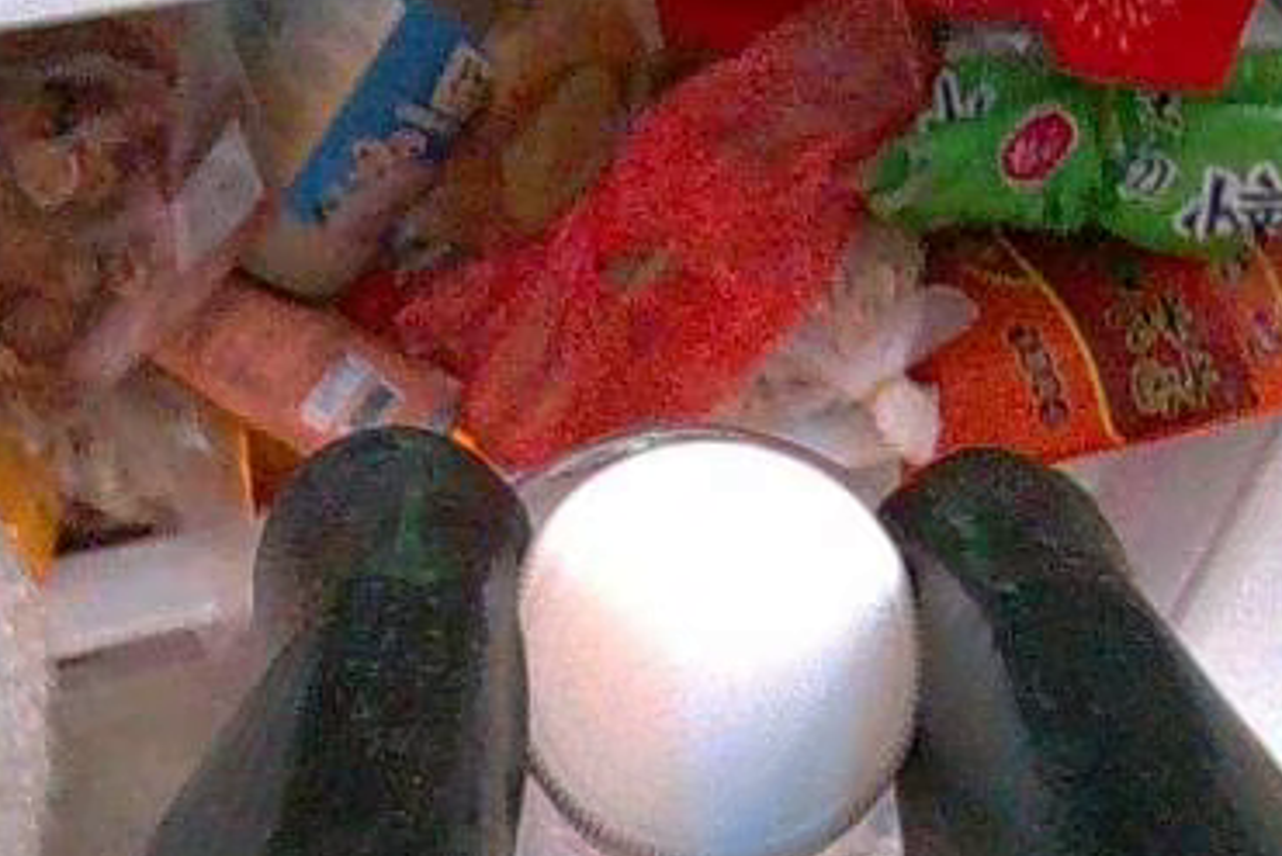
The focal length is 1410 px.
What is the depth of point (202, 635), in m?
0.404
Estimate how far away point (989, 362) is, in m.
0.400
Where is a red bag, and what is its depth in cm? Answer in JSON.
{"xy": [594, 330], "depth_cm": 38.3}
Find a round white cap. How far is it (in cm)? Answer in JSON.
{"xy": [718, 611], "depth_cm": 9.0}
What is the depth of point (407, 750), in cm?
6.4
